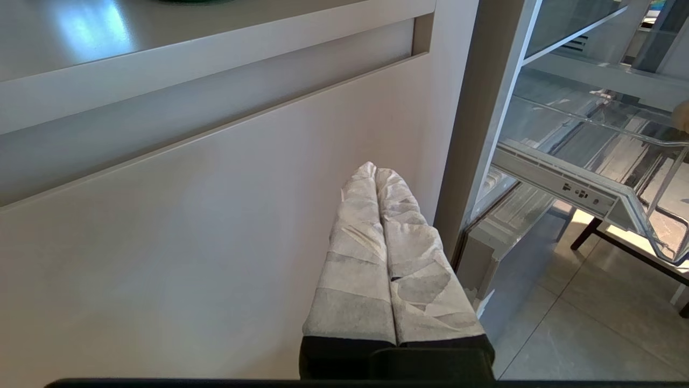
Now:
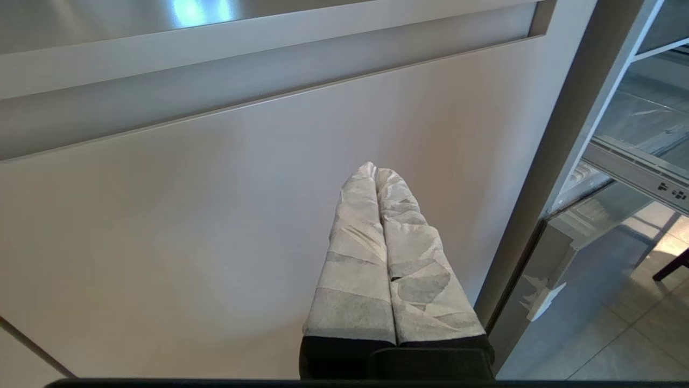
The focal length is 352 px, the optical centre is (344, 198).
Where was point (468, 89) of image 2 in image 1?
[350, 123]
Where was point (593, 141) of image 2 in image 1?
[499, 146]
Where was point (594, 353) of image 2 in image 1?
[532, 330]
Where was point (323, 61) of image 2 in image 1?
[129, 129]
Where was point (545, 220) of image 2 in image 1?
[465, 231]
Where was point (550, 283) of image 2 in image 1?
[480, 292]
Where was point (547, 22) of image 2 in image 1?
[428, 39]
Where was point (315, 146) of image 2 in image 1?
[152, 232]
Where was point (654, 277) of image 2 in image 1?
[572, 247]
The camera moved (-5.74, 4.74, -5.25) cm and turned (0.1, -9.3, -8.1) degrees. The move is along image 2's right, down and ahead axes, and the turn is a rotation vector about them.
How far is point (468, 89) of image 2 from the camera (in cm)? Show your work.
Match in image 1: (350, 123)
Lens distortion: small
With the camera's turn undone = (350, 123) rotated by (-0.1, 9.3, 8.1) degrees = (418, 128)
Disparity in x = 418 - 468 = -50 px
Pixels from centre = 418 - 344 = 74 px
Depth = (focal length * move right - pixels from centre * move ahead) / disparity = (352 * (-5.74) - 74 * (-5.25)) / (-50) = (-2020.48 - (-388.5)) / (-50) = -1631.98 / (-50) = 32.6 cm
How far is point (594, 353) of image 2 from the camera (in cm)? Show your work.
Match in image 1: (532, 330)
Lens distortion: small
With the camera's turn undone = (532, 330) rotated by (-0.1, 9.3, 8.1) degrees = (589, 377)
Disparity in y = 377 - 353 = 24 px
Pixels from centre = 377 - 198 = 179 px
Depth = (focal length * move down - pixels from centre * move ahead) / disparity = (352 * 4.74 - 179 * (-5.25)) / 24 = (1668.48 - (-939.75)) / 24 = 2608.23 / 24 = 108.7 cm
